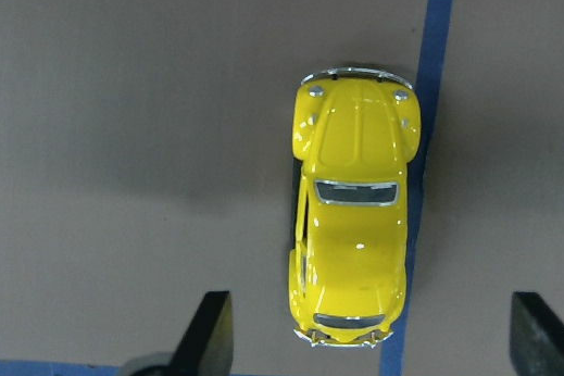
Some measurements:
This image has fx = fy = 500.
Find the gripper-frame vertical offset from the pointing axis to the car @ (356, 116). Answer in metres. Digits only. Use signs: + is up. 0.059
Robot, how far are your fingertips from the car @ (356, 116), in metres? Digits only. 0.064
